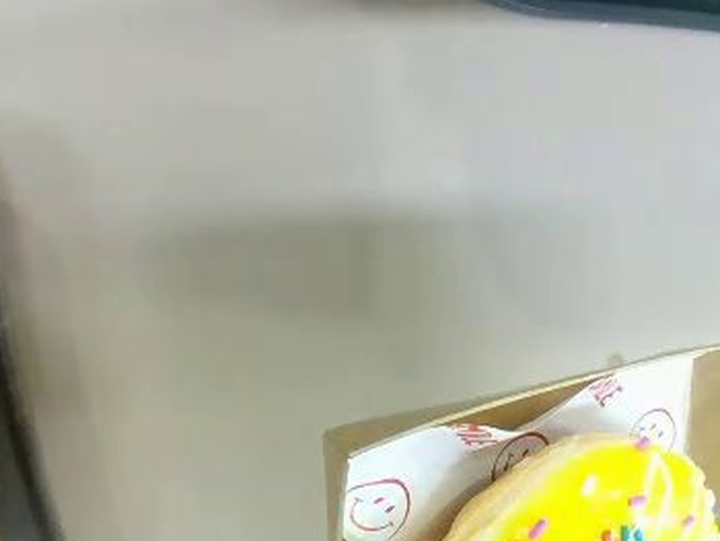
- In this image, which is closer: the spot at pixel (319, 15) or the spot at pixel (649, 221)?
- the spot at pixel (319, 15)
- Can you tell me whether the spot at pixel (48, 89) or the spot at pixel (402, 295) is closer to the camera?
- the spot at pixel (48, 89)
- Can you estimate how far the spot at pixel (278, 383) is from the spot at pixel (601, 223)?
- 16.1 centimeters
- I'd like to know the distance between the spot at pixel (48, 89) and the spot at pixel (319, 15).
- 11.0 centimeters
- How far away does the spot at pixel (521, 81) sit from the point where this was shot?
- 31.0 centimeters
